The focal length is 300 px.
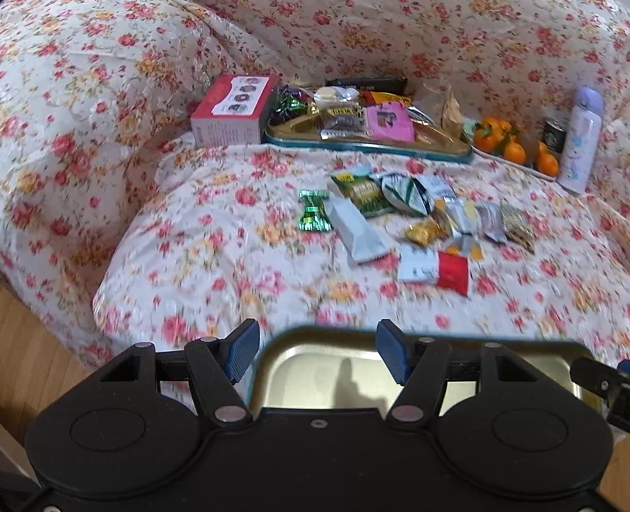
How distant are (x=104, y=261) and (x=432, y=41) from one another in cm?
58.7

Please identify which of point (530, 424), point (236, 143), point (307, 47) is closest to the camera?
point (530, 424)

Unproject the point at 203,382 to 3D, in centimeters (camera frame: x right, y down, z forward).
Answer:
(-2.9, 3.3, 7.0)

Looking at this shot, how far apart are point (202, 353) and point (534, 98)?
0.613 m

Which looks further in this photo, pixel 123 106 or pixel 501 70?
pixel 501 70

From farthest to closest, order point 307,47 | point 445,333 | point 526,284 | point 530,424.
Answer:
point 307,47 > point 526,284 > point 445,333 > point 530,424

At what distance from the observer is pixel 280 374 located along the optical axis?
0.215m

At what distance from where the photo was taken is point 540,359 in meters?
0.211

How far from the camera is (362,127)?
37.2cm

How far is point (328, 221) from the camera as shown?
0.308 m

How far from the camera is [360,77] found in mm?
439

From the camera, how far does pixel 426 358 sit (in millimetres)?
85

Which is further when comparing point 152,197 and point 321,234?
point 152,197

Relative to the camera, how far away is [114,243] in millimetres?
328

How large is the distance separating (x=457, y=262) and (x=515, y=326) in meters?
0.089

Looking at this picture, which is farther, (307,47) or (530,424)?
(307,47)

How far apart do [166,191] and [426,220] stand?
12.38 inches

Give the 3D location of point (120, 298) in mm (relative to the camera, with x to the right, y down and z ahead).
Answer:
(-191, 42, 248)

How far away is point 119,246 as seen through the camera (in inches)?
11.30

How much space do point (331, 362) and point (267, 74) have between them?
0.479m

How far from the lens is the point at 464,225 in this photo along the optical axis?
29.5cm

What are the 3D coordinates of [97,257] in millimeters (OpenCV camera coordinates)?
(-279, 1, 311)

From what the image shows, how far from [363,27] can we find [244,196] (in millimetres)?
330
